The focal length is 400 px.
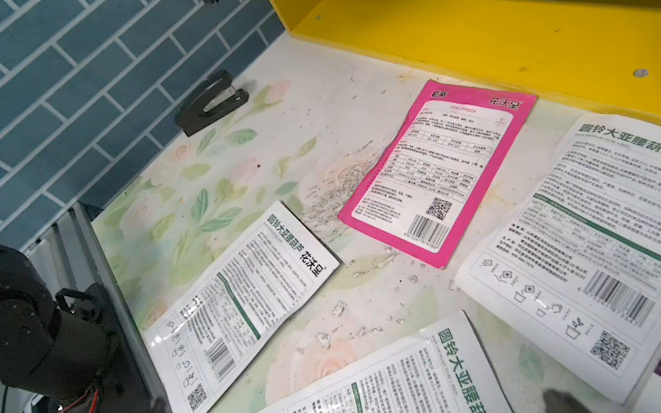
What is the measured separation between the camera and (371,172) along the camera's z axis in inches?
14.93

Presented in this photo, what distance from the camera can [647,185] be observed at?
0.260m

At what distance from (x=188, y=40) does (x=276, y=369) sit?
50.9 centimetres

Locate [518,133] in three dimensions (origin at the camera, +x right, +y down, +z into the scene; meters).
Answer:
(0.161, -0.059, 0.330)

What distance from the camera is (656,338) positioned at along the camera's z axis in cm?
21.9

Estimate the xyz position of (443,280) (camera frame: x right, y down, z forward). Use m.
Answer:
(0.084, 0.050, 0.293)

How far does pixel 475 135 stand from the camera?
0.349m

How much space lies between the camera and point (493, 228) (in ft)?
0.969

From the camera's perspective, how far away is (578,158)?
0.292 meters

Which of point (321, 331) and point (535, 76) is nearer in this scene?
point (321, 331)

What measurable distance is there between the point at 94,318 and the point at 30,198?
10.44 inches

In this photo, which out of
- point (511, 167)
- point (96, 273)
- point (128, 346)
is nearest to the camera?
point (511, 167)

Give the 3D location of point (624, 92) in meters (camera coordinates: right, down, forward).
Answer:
(0.231, -0.084, 0.299)

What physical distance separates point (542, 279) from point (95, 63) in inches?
23.93

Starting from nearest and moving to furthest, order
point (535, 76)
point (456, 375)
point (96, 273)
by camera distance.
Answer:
point (456, 375) → point (535, 76) → point (96, 273)

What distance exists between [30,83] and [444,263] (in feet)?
1.863

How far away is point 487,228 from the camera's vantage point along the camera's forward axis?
297mm

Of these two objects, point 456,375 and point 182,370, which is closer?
point 456,375

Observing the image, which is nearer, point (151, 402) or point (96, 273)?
point (151, 402)

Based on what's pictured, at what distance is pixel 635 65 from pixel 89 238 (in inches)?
24.88

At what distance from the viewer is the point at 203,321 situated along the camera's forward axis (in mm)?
377

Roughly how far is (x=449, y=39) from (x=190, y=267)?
361mm

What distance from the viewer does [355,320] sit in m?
0.309
